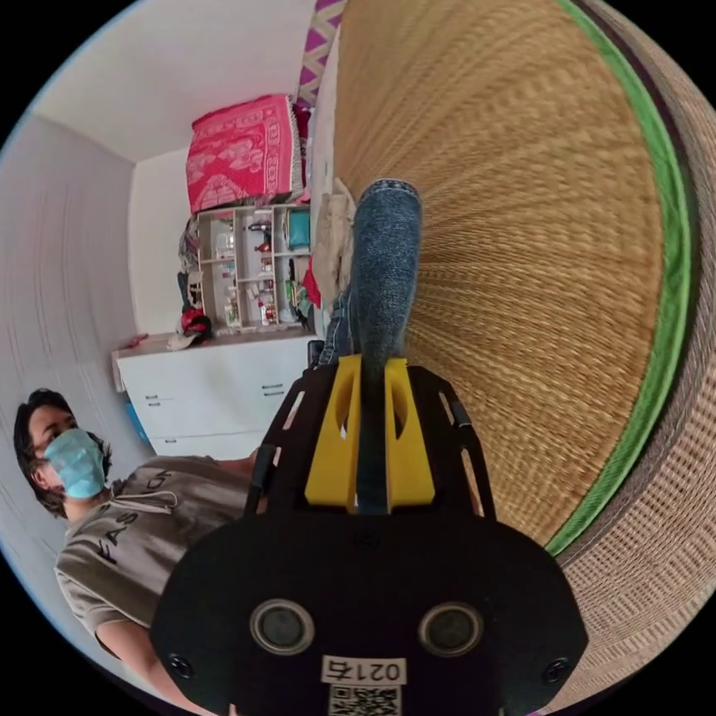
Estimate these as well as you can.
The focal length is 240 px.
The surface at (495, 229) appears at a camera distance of 164 millimetres.
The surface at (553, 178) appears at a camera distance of 98 millimetres.
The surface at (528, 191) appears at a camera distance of 122 millimetres.
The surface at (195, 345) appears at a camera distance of 2032 millimetres.
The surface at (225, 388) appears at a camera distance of 2153 millimetres.
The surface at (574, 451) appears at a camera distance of 117 millimetres.
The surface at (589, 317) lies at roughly 102 millimetres from the camera.
